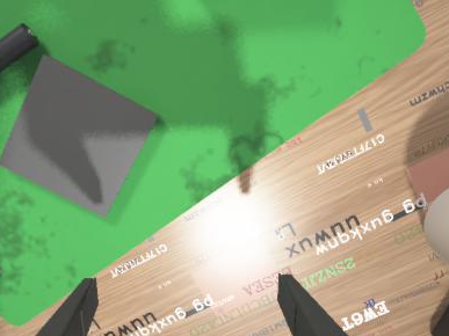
How far must the end effector move forward until its tips are level with the tile seen at (75,136)?
about 65 mm
Determine if the end effector, advanced 40 mm along its pointing direction, would still be short of the point at (5,131).
yes
Please state the horizontal and vertical adjustment that aligns the gripper's axis with the tile seen at (75,136).
left 70 mm; up 65 mm
To aim at the point at (5,131), where should the TCP go, across and up or down?
left 118 mm; up 67 mm
